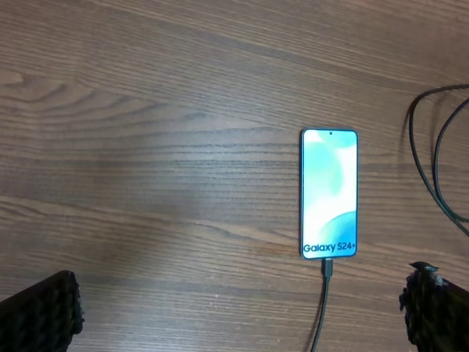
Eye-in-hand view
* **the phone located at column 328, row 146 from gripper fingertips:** 32.2 centimetres.
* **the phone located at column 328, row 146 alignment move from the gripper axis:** 11.6 centimetres right, 6.5 centimetres down.
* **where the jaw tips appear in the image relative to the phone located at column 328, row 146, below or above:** Below.
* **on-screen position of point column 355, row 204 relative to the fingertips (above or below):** Above.
